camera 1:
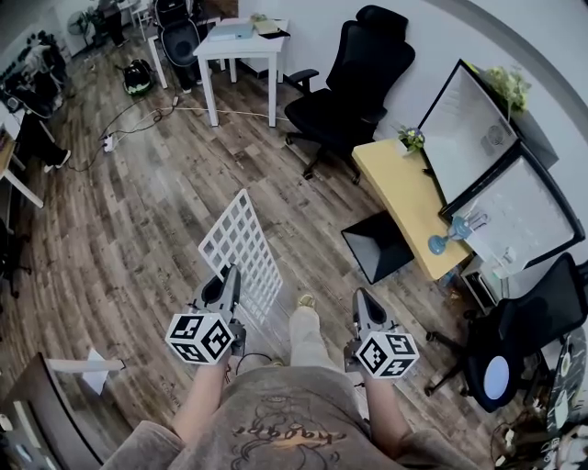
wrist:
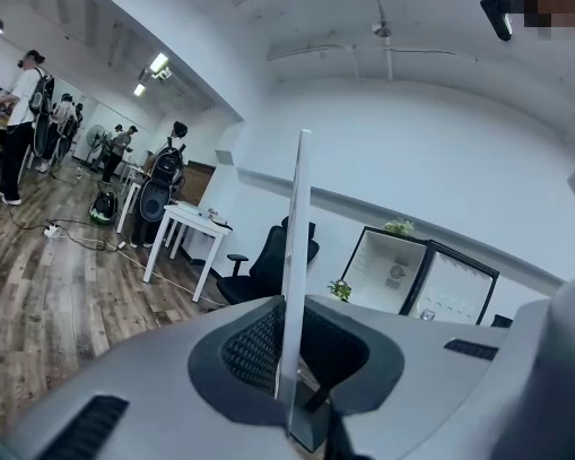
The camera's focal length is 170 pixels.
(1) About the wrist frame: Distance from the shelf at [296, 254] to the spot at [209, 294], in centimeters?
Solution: 192 cm
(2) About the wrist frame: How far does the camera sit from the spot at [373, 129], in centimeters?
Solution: 139 cm
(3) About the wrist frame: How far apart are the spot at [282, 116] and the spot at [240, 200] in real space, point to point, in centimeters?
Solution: 124 cm
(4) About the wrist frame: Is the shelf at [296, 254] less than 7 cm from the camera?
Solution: Nope
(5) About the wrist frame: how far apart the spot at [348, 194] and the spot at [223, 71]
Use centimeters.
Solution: 202 cm
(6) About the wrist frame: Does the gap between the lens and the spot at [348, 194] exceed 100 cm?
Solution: Yep
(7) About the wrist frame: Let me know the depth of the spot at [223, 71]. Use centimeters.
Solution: 145 cm
